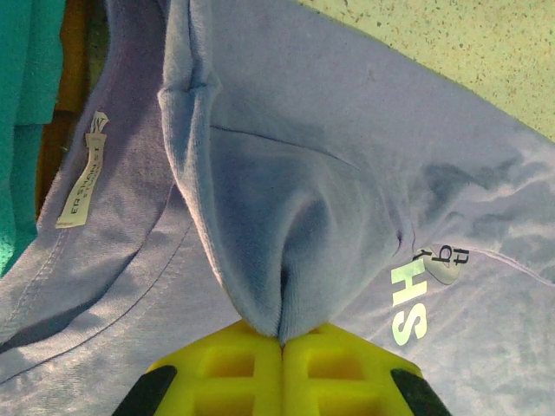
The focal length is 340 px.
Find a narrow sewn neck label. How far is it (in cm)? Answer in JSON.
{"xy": [74, 216], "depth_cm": 14.3}
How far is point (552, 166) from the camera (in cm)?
26.7
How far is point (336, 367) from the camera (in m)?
0.07
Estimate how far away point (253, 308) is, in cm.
8.1
